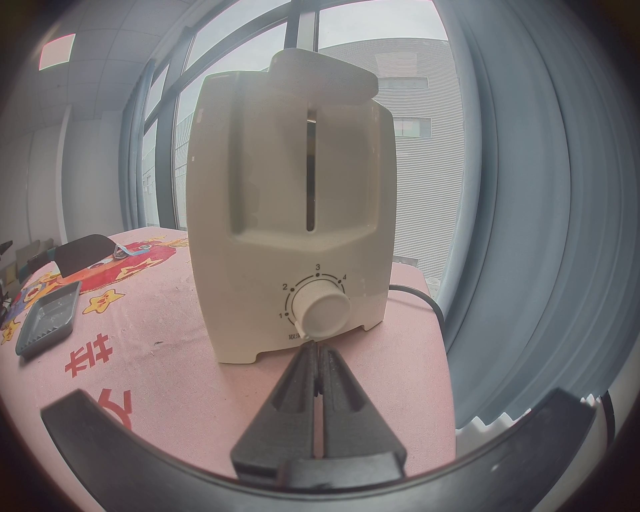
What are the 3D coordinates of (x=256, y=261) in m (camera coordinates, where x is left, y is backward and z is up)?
(0.029, -0.078, -0.003)

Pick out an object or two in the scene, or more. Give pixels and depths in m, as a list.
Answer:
- round knob [320,314]: 0.091 m

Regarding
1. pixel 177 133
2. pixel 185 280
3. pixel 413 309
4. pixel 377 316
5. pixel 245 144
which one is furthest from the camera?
pixel 177 133

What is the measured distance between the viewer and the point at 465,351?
13.15 inches

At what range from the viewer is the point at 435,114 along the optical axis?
1.326ft

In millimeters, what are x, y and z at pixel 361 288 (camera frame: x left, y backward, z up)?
(-28, -111, -22)

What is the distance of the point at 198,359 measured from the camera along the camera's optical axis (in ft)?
0.30

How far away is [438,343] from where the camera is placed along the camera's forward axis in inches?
4.28

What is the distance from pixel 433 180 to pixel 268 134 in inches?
23.80

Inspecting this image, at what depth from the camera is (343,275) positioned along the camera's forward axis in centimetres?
10.2

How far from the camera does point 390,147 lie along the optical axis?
0.10 m

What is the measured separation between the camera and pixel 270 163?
0.229 feet

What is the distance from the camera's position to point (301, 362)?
0.237 ft

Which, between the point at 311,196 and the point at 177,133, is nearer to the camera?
the point at 311,196

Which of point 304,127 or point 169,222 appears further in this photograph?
point 169,222

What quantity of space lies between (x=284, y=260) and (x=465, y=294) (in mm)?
498

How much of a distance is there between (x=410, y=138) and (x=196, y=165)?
0.65 metres

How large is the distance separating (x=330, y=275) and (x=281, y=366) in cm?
6.6
